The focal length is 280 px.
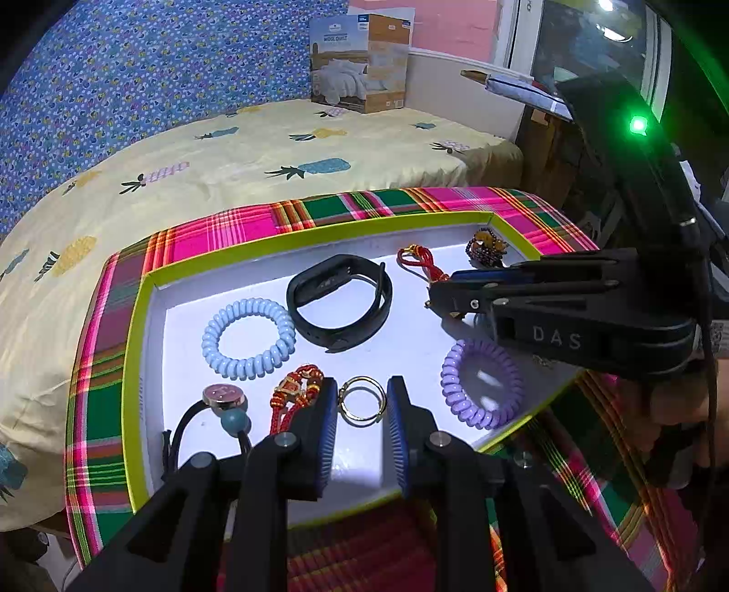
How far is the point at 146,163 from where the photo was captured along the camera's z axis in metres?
0.568

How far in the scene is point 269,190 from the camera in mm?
421

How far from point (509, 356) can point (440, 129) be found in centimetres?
114.1

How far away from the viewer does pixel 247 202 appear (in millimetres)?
387

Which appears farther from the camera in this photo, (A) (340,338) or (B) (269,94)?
(B) (269,94)

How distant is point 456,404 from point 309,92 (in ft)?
5.237

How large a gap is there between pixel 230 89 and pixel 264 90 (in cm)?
18.2

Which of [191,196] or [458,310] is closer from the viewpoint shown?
[458,310]

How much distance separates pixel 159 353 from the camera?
0.442 ft

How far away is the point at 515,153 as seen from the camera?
85.2 centimetres

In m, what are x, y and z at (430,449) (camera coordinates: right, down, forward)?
(0.021, 0.040, 0.073)

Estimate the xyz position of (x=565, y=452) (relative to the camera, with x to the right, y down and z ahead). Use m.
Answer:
(0.121, 0.083, 0.117)

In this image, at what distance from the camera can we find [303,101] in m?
1.098

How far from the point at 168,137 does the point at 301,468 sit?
1.184m

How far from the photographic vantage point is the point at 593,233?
92.0 cm

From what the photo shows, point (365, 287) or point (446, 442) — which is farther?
point (365, 287)

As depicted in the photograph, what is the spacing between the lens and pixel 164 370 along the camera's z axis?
13.2cm

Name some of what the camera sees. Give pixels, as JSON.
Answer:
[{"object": "boxed wool quilt", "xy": [358, 63]}]
